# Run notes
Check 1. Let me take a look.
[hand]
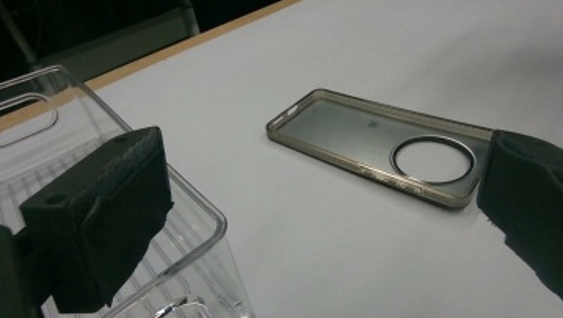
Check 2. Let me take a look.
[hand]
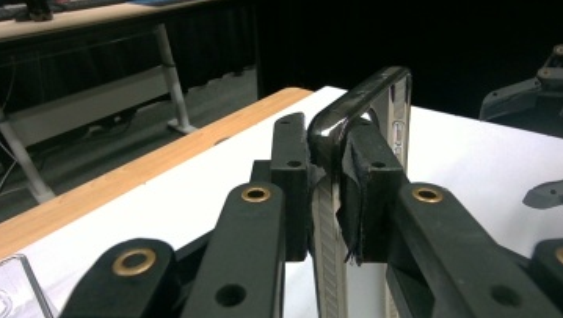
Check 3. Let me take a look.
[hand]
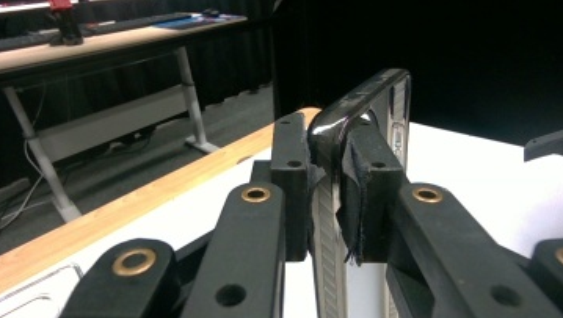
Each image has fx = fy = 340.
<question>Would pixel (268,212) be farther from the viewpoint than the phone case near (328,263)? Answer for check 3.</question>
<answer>no</answer>
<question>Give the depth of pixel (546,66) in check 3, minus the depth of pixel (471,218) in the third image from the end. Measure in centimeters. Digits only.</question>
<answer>69.6</answer>
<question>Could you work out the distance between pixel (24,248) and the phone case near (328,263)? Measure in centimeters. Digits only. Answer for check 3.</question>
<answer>47.3</answer>
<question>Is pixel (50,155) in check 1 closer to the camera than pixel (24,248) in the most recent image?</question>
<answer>yes</answer>
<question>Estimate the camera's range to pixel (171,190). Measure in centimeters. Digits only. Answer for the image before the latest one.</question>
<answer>42.3</answer>
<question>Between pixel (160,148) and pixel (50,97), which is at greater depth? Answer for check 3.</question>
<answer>pixel (160,148)</answer>
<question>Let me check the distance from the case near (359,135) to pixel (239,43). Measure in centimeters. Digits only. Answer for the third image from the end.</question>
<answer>28.1</answer>
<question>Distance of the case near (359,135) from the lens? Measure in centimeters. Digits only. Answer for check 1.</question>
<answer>27.6</answer>
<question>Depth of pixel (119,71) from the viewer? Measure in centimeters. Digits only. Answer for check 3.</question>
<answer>195.4</answer>
